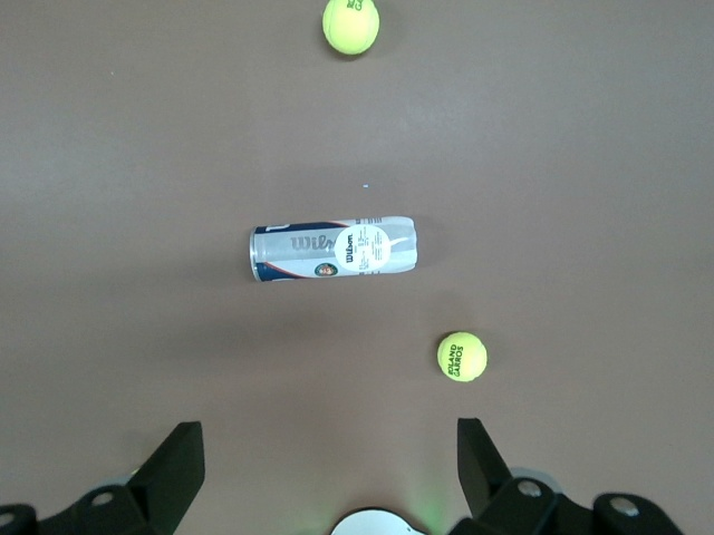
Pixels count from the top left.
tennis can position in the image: (x=333, y=249)
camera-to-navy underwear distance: No navy underwear in view
